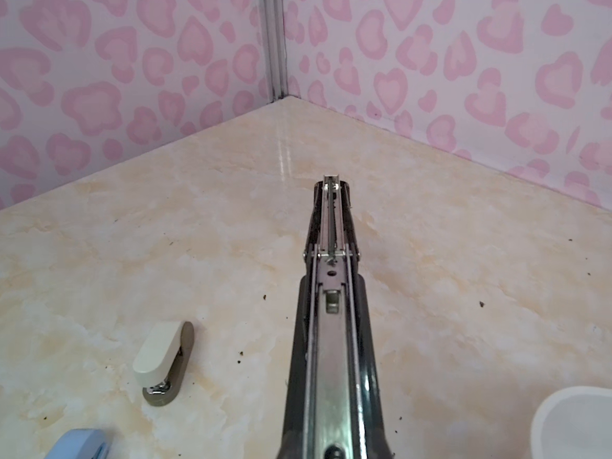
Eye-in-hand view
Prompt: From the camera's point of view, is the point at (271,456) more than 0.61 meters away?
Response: no

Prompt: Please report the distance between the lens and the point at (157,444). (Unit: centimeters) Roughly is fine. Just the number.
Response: 26

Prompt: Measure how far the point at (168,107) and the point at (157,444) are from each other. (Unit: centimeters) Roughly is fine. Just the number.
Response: 60

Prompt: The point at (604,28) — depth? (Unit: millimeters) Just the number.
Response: 410

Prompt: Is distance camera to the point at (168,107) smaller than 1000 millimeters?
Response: yes

